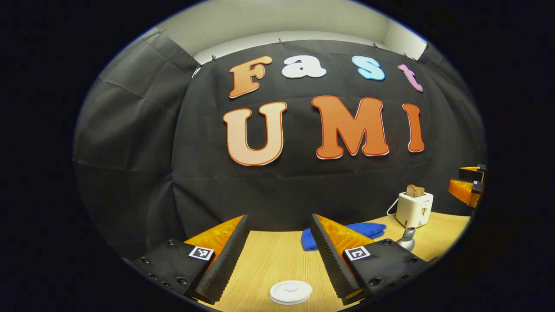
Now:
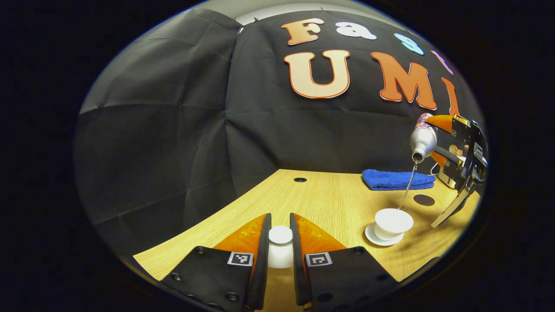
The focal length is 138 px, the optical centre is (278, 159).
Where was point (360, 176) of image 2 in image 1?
[301, 234]
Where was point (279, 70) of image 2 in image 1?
[219, 130]
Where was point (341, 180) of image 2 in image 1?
[280, 240]
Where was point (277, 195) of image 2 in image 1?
hidden
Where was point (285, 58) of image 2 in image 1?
[224, 116]
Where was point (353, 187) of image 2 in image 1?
[287, 248]
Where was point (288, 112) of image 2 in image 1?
[224, 178]
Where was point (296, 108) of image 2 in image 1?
[233, 174]
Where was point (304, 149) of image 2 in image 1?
[242, 213]
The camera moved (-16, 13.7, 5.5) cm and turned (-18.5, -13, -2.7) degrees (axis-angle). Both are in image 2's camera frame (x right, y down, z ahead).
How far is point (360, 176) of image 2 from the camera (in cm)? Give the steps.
Match in image 1: (301, 234)
Lens distortion: too large to triangulate
Depth by eye ~ 59.6 cm
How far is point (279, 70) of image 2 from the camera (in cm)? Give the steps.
Match in image 1: (219, 130)
Lens distortion: too large to triangulate
Depth by eye ~ 57.3 cm
